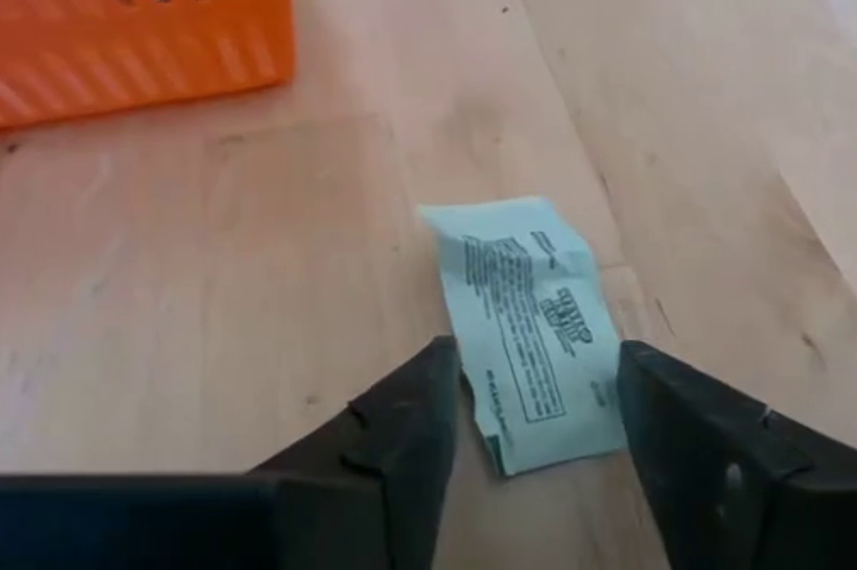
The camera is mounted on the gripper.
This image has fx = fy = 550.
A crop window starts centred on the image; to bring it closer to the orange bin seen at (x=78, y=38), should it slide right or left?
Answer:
left
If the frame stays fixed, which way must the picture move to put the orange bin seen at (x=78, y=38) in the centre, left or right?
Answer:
right
